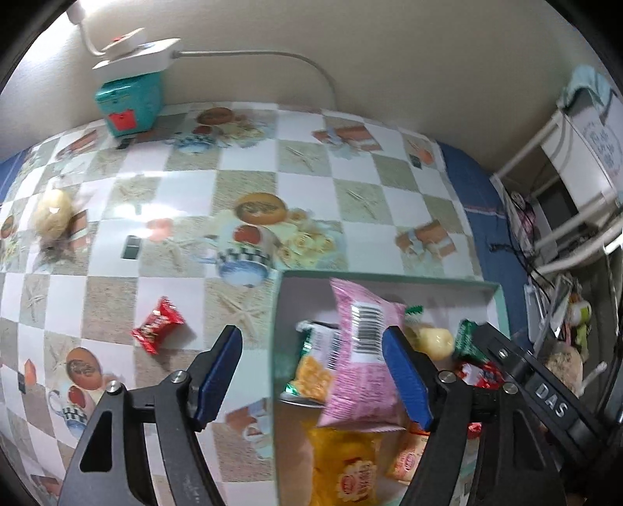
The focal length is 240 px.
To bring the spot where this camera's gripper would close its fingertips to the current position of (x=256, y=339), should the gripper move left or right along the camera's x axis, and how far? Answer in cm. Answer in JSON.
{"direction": "left", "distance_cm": 4.5}

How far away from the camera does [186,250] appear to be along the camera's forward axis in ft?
0.648

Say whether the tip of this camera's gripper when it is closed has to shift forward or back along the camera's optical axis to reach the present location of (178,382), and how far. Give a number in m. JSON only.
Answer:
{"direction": "back", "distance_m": 0.065}

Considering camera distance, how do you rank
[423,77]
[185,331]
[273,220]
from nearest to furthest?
[185,331] < [273,220] < [423,77]

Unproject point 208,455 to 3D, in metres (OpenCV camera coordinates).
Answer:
(-0.085, 0.157, 0.139)

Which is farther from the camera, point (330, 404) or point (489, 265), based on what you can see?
point (489, 265)

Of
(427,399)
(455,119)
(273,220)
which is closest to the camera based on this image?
(427,399)

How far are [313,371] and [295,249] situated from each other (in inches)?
4.44

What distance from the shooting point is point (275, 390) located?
159mm

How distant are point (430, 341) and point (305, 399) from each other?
123mm

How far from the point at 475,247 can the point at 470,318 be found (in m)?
0.115

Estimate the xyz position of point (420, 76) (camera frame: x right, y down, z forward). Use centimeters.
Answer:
(17.6, -30.6, 26.1)

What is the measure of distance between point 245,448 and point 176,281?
15.5cm

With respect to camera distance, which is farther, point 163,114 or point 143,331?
point 163,114

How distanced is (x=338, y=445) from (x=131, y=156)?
1.222 feet

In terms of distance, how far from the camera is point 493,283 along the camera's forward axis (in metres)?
0.245

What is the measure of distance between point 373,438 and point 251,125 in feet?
1.205

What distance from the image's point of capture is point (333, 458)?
127 mm

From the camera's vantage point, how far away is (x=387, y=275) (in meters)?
0.207

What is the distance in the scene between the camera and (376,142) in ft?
1.034

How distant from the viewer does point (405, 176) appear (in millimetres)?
308

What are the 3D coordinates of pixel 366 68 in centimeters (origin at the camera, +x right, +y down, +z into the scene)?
(8.3, -29.5, 25.6)

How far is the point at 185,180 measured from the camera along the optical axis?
0.726ft

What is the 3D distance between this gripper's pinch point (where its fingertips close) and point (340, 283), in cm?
5.3

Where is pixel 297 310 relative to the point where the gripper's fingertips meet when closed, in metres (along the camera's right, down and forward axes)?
(-0.010, 0.002, 0.068)

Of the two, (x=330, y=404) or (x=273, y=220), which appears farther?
(x=273, y=220)

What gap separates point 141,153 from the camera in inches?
8.65
